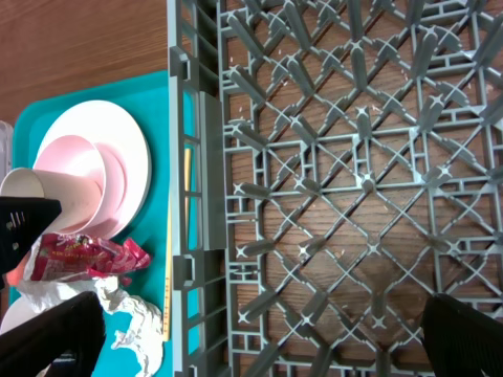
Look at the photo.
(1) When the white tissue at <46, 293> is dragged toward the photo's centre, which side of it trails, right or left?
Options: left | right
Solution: left
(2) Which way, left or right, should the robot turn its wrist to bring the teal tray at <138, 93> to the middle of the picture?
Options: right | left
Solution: left
